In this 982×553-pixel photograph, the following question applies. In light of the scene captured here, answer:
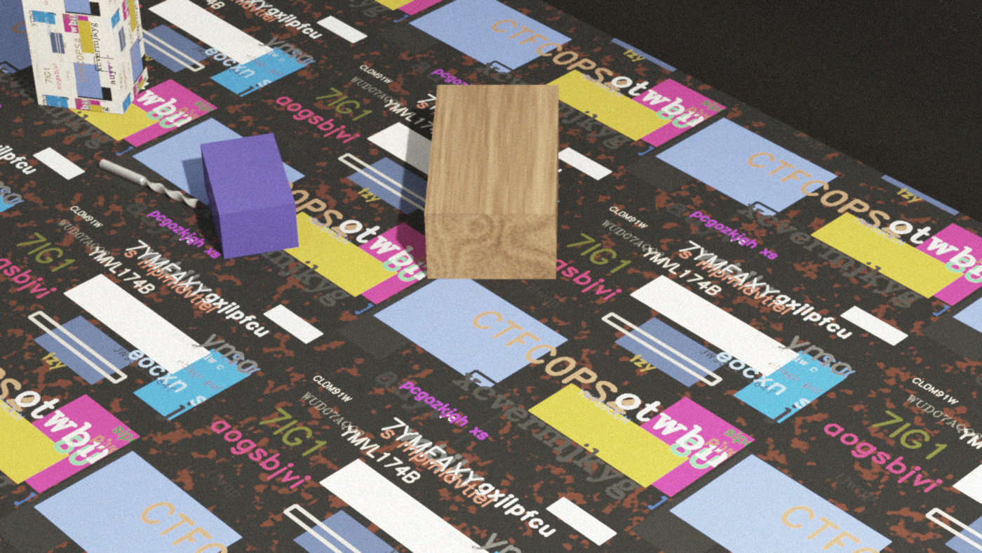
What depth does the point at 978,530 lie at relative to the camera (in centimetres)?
96.4

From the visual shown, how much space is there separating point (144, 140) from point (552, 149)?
0.222 meters

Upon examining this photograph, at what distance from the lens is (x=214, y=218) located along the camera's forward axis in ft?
3.769

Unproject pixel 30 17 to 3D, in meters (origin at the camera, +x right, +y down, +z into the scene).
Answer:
(-0.234, -0.131, 1.209)

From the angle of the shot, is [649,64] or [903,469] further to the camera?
[649,64]

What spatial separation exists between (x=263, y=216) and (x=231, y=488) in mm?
170

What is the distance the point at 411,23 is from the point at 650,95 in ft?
0.488

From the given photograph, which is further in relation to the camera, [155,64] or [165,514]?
[155,64]

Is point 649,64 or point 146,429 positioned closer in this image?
point 146,429

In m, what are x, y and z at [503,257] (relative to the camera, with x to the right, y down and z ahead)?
(0.006, -0.009, 1.102)

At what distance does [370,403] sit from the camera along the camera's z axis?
103.8cm

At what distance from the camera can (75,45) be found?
1.212 m

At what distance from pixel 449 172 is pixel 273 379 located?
13.7 centimetres

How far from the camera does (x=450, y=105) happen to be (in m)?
1.163

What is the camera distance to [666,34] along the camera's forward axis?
134.8 cm

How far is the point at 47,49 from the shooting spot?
3.997 ft

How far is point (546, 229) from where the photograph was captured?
1.092 meters
